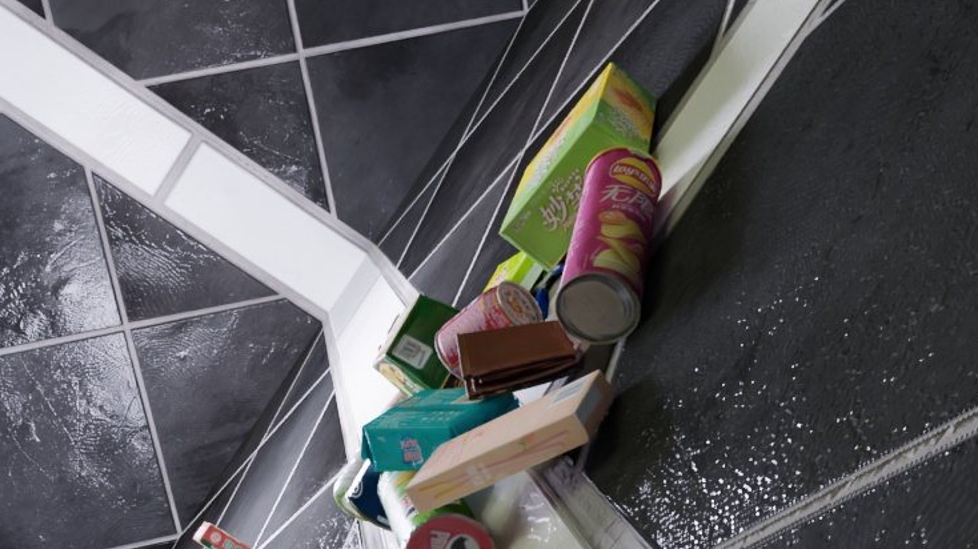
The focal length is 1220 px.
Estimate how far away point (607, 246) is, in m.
1.003
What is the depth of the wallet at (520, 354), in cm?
108.7
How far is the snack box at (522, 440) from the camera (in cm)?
92.7
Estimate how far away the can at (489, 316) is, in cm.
120.9
